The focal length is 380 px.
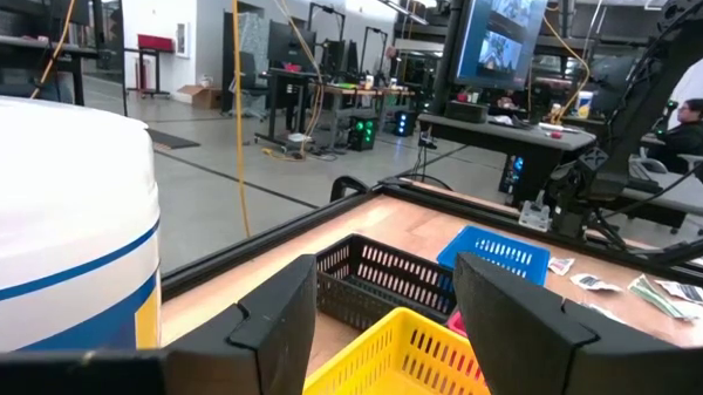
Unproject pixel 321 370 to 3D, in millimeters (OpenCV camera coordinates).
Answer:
(-20, 115, 249)

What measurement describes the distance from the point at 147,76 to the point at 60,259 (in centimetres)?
585.6

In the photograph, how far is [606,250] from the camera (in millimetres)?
650

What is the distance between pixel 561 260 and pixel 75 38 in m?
2.968

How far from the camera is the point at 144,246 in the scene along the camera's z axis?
0.446 ft

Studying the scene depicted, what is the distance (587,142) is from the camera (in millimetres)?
1089

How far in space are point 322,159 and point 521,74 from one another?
293.0 cm

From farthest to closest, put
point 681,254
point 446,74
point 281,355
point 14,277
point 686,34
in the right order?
1. point 446,74
2. point 681,254
3. point 686,34
4. point 14,277
5. point 281,355

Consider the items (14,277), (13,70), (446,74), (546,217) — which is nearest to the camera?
(14,277)

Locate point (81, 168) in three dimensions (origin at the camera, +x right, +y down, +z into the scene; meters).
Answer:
(-0.079, -0.009, 0.110)

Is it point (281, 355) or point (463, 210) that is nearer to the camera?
point (281, 355)

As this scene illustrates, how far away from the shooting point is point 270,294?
78 millimetres

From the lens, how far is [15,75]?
7.075 ft

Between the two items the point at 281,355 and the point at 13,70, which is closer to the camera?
the point at 281,355

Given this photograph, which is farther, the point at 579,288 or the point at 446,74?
the point at 446,74

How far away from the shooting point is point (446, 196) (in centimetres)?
82.7

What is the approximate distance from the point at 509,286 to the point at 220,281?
0.393 m

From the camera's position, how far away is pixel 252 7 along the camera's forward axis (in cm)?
472.1

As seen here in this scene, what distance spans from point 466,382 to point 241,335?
0.282 m

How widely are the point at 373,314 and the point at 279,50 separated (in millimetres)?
4422

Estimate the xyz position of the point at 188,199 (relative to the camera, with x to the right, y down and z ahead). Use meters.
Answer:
(-1.182, 0.017, 2.725)

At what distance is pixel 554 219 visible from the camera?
0.704m

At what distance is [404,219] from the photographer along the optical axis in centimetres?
69.8
